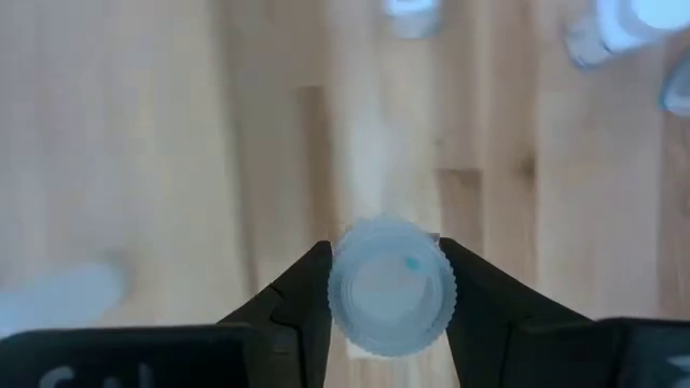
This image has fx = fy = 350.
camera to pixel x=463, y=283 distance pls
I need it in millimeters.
81mm
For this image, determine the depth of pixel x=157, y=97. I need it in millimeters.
195mm
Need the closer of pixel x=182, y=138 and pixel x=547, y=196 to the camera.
Pixel x=182, y=138
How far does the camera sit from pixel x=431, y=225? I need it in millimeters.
314mm
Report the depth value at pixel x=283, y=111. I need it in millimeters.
332mm
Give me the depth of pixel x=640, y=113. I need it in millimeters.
266mm
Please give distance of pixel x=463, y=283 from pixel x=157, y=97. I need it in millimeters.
191mm
